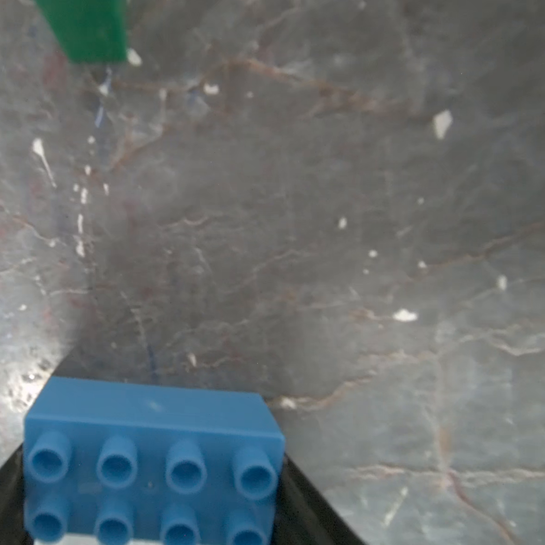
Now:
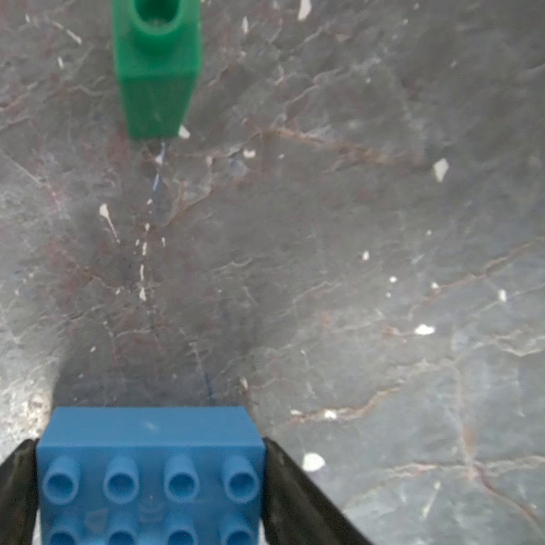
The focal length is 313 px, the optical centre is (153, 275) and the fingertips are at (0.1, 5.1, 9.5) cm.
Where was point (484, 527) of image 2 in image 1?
[453, 541]
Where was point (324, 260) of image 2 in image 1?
[293, 225]
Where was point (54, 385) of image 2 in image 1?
out of view
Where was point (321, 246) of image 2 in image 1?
[291, 207]
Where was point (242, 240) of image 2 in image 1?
[197, 194]
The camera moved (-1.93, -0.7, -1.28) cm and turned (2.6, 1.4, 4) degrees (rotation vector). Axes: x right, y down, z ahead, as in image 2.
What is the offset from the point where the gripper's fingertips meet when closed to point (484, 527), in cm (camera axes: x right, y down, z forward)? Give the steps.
Same point in image 1: (453, 541)
Lens distortion: small, but non-square pixels can throw off triangulation
Estimated depth: about 11.3 cm
Right of the camera: about 12.0 cm
Down from the camera: about 8.5 cm
From the fingertips = (right, down, depth) - fingertips = (12.0, 8.5, 11.3) - (0.1, 5.1, 9.5) = (11.9, 3.4, 1.8) cm
Between the fingers? no
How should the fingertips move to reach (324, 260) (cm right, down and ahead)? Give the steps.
Same point in image 1: (293, 225)
Lens distortion: small
With the camera's turn undone = (293, 225) rotated by (-2.6, -1.4, -4) degrees = (280, 231)
Disparity in x = 280 - 324 = -44 px
Pixels from centre = 280 - 153 = 127 px
Depth = (focal length * move right - pixels from centre * move ahead) / disparity = (313 * (-1.93) - 127 * (-1.28)) / (-44) = (-604.09 - (-162.56)) / (-44) = -441.53 / (-44) = 10.0 cm
Right of the camera = (x - centre x) * depth / focal length = (324 - 153) * 10.0 / 313 = 5.5 cm
Down from the camera = (y - centre y) * depth / focal length = (260 - 275) * 10.0 / 313 = -0.5 cm
From the fingertips = (right, down, depth) - fingertips = (5.5, -0.5, 10.0) - (0.1, 5.1, 9.5) = (5.4, -5.6, 0.5) cm
Between the fingers? no
